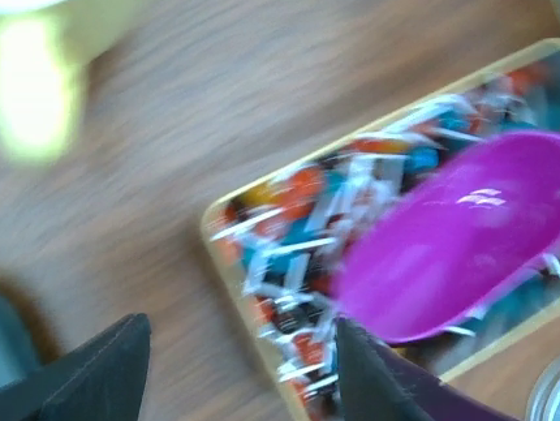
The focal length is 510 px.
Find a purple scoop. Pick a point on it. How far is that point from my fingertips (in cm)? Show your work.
Where the fingertips would meet: at (242, 326), depth ≈ 14.8 cm
Purple scoop: at (509, 202), depth ≈ 23.9 cm
Forward = object depth - fingertip depth = 23.9 - 14.8 = 9.1 cm
Right of the fingertips ≈ 12.2 cm
Down from the fingertips ≈ -4.3 cm
Total distance = √(forward² + right² + down²) = √(9.1² + 12.2² + (-4.3)²) = 15.8 cm
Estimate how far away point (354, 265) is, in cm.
24.8
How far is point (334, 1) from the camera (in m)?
0.250
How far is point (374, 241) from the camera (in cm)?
24.8
